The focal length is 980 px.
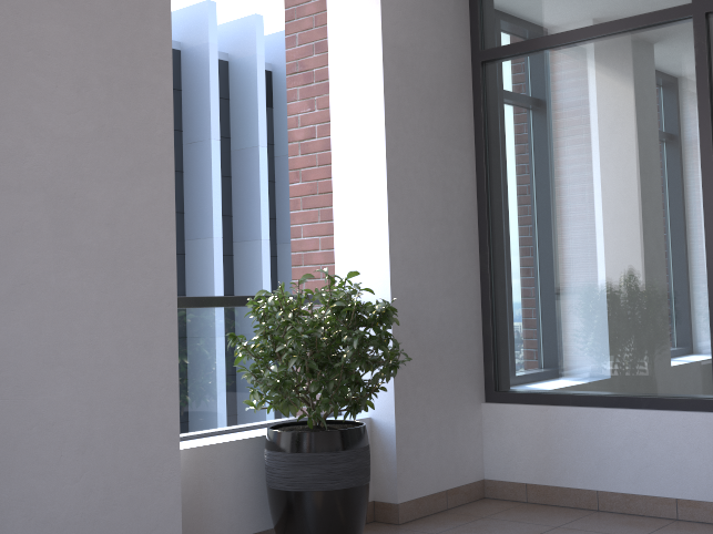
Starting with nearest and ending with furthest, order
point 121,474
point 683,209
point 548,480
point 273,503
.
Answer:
point 121,474 < point 273,503 < point 683,209 < point 548,480

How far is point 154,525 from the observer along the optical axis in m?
3.59

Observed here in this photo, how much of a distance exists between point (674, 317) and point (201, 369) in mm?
2219

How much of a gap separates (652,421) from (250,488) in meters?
1.92

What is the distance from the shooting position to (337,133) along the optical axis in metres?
4.95

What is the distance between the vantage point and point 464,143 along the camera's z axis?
17.3 ft

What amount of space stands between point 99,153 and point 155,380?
85 centimetres

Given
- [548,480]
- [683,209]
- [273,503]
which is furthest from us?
[548,480]

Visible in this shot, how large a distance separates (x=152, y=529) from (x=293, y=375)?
2.51ft

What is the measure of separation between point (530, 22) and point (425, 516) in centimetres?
260

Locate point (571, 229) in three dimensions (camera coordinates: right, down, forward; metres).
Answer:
(1.10, -0.19, 4.99)

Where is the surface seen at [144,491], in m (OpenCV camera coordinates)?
(-0.76, 0.81, 3.57)

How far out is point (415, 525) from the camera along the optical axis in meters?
4.65

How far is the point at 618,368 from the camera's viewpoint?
482 cm

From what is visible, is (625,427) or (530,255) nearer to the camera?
(625,427)

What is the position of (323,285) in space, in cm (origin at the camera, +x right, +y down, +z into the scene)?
(-17, 9, 500)

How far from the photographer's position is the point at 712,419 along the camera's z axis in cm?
446

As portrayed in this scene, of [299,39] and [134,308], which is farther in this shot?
[299,39]

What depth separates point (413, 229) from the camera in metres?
4.88

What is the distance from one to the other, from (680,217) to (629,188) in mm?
297

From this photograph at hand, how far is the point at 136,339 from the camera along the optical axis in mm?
3572

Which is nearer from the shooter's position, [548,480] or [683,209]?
[683,209]

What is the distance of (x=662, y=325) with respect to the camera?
15.4 ft
